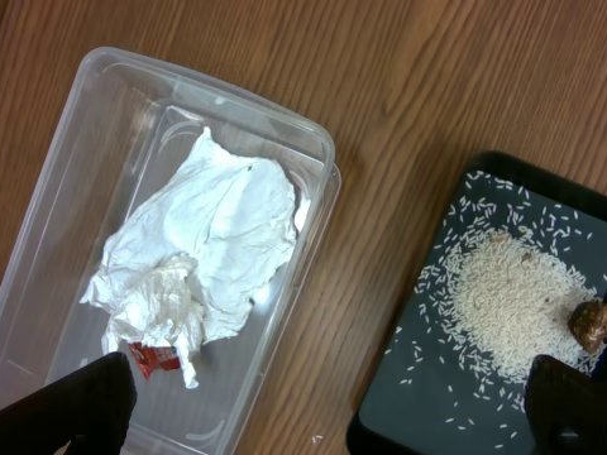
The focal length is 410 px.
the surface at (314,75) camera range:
14.5 inches
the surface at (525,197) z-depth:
13.3 inches
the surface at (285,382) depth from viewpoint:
14.9 inches
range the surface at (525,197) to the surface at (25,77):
19.0 inches
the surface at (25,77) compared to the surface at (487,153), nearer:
the surface at (487,153)
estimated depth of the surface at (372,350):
14.4 inches
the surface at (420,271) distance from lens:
13.9 inches
